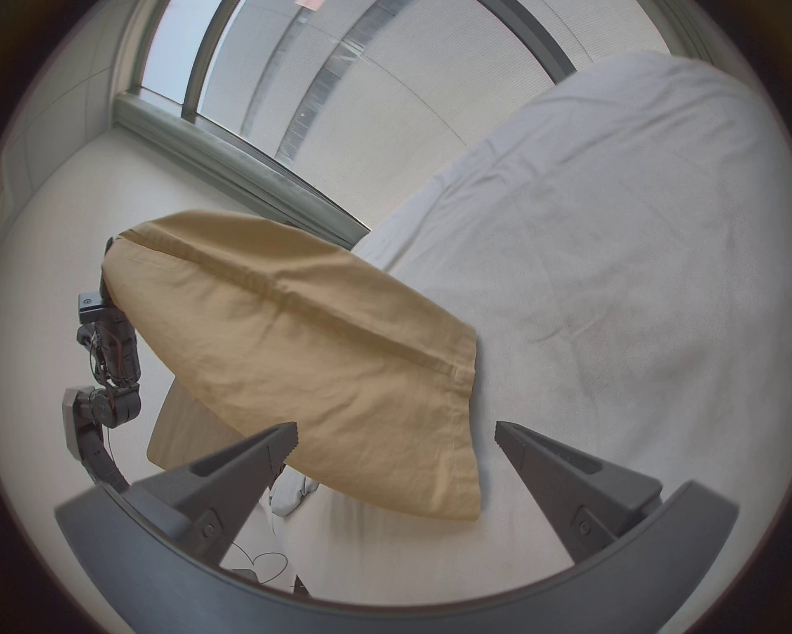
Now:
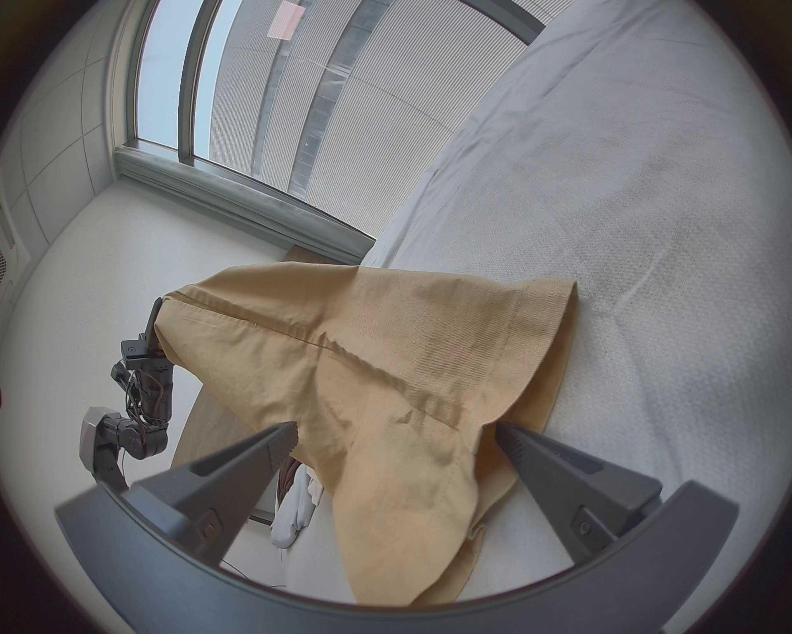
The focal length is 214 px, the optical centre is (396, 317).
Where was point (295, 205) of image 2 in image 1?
[294, 181]
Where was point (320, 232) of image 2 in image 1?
[316, 213]
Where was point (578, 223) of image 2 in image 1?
[561, 286]
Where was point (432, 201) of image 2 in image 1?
[444, 216]
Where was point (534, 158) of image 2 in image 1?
[543, 223]
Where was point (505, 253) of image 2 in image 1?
[514, 290]
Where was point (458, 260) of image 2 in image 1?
[475, 282]
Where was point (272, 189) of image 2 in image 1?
[273, 161]
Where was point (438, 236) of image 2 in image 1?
[454, 255]
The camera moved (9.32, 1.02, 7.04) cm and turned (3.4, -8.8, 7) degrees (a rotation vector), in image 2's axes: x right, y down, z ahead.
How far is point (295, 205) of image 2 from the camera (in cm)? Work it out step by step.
Same point in image 1: (294, 181)
Lens distortion: too large to triangulate
Depth by eye ≈ 116.7 cm
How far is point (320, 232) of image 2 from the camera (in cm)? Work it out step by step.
Same point in image 1: (316, 213)
Lens distortion: too large to triangulate
Depth by eye ≈ 120.3 cm
